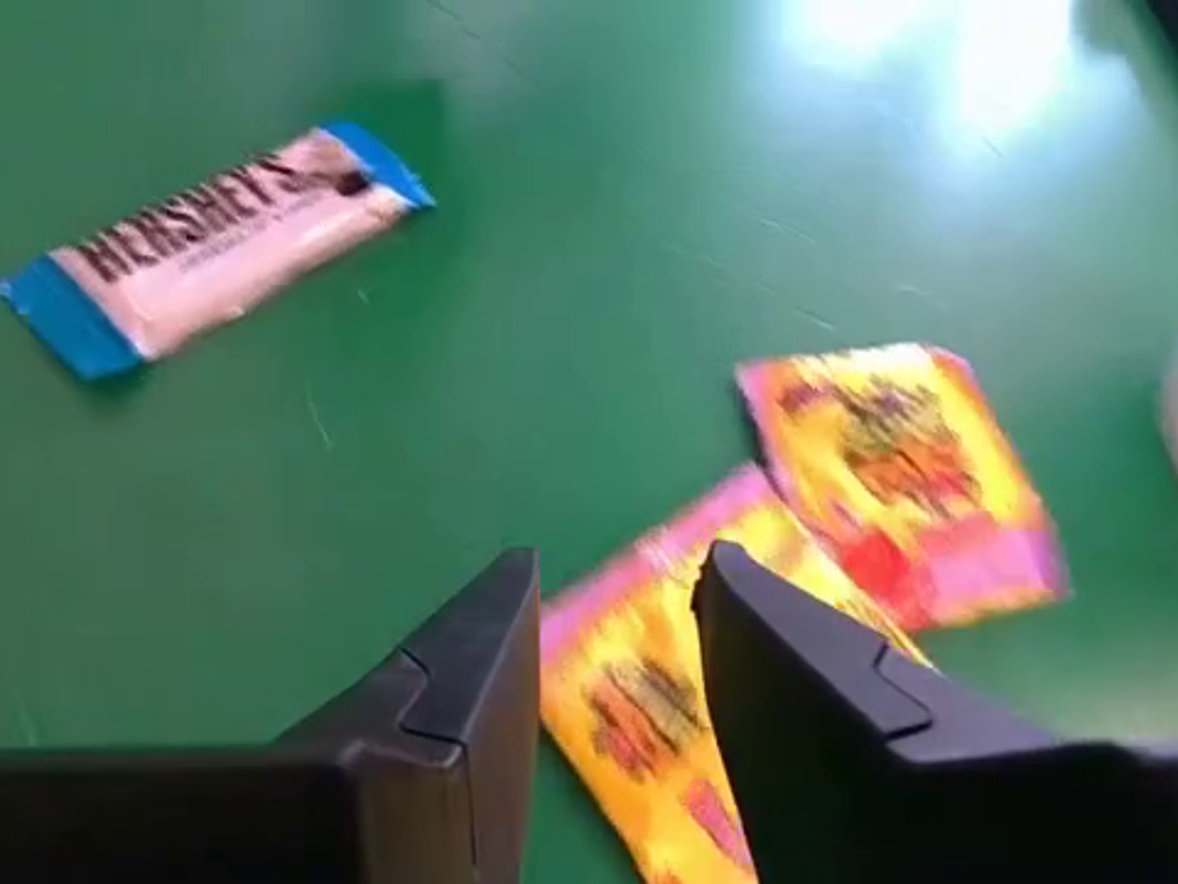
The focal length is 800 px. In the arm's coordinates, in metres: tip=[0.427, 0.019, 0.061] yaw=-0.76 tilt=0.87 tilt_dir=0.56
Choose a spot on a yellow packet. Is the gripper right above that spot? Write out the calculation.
Yellow packet: at (651, 688)
Spot straight below the gripper: (515, 673)
Gap right in the picture: about 0.028 m
Gap up in the picture: about -0.002 m
Picture right, in the arm's axes = (cos(yaw), sin(yaw)) = (cos(-0.76), sin(-0.76)) = (0.725, -0.689)
Picture up, in the arm's axes = (-sin(yaw), cos(yaw)) = (0.689, 0.725)
Move = gap right * picture right + gap up * picture up = 0.028 * (0.725, -0.689) + (-0.002) * (0.689, 0.725) = (0.019, -0.021) m
Goal = tip + move = (0.427, 0.019) + (0.019, -0.021) = (0.446, -0.002) m
Distance to move = sqrt(0.019^2 + (-0.021)^2) = 0.028 m
Lined up (within 0.02 m)? 0.028 >= 0.02, so no
